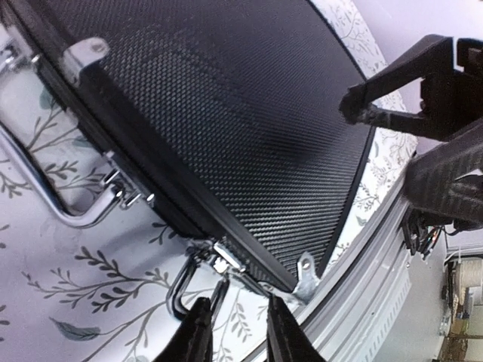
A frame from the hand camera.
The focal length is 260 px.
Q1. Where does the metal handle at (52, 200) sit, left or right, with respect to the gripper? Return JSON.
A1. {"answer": "left"}

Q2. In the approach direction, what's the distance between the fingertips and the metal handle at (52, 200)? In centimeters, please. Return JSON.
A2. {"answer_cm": 3.1}

